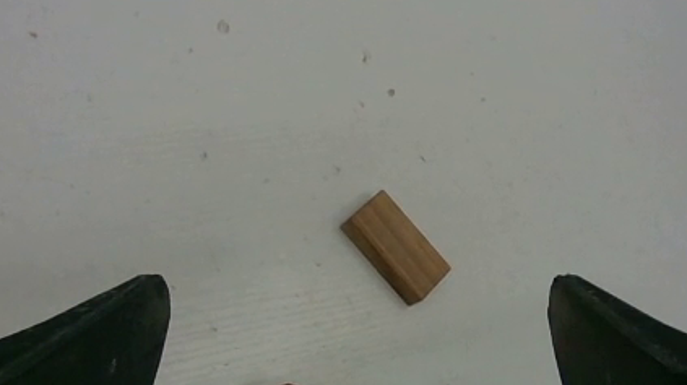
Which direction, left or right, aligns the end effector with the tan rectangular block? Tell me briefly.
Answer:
Should be right.
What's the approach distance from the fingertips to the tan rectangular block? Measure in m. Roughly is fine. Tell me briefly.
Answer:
Roughly 0.14 m ahead of the tips.
